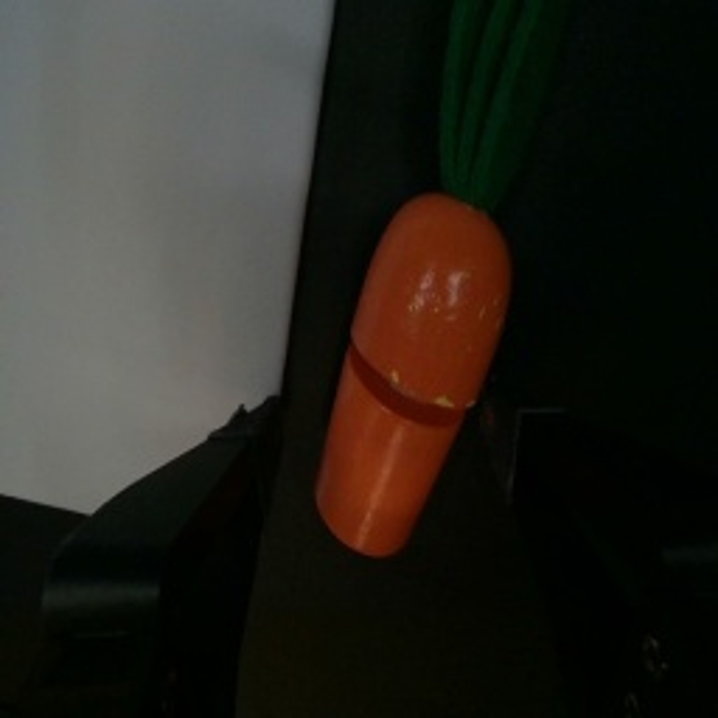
(1) In this image, is the carrot at (x=416, y=366) over 8 cm away from the camera?
Solution: yes
(2) 19 cm: is the white board at (x=158, y=214) farther than that from the camera?
Solution: no
(3) What is the depth value of the point at (x=497, y=88)? Give it in centimeters.
Solution: 11.4 cm
(4) What's the range from the camera to the point at (x=96, y=309)? Give it in centimeters.
Solution: 13.7 cm
(5) Give the depth of the point at (x=295, y=130) relative to the camera. Give it in centimeters.
Solution: 11.9 cm
(6) Find the depth of the point at (x=29, y=612). Give it in centimeters.
Solution: 17.9 cm
